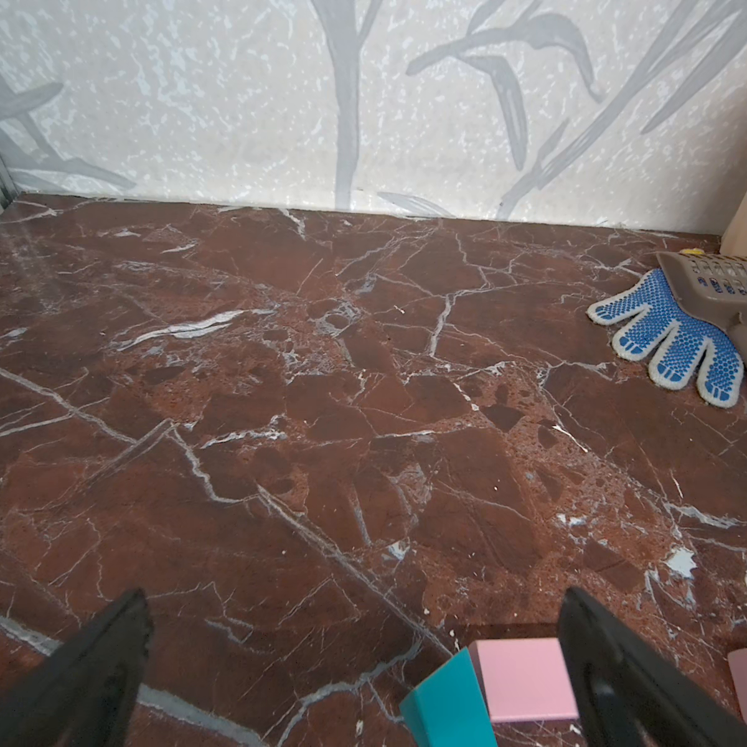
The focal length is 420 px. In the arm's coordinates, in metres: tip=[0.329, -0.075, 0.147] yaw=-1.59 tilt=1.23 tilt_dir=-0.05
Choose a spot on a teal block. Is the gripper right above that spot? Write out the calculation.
Teal block: pixel (447, 708)
Spot straight below the gripper: (327, 710)
Error right in the picture ~ 0.049 m
Error up in the picture ~ -0.003 m
Picture right, in the arm's axes = (cos(yaw), sin(yaw)) = (cos(-1.59), sin(-1.59)) = (-0.019, -1.000)
Picture up, in the arm's axes = (-sin(yaw), cos(yaw)) = (1.000, -0.019)
Move = error right * picture right + error up * picture up = 0.049 * (-0.019, -1.000) + (-0.003) * (1.000, -0.019) = (-0.004, -0.049) m
Target = tip + move = (0.329, -0.075) + (-0.004, -0.049) = (0.325, -0.124) m
Length of the move = sqrt((-0.004)**2 + (-0.049)**2) = 0.049 m
Lined up (within 0.02 m)? 0.049 >= 0.02, so no
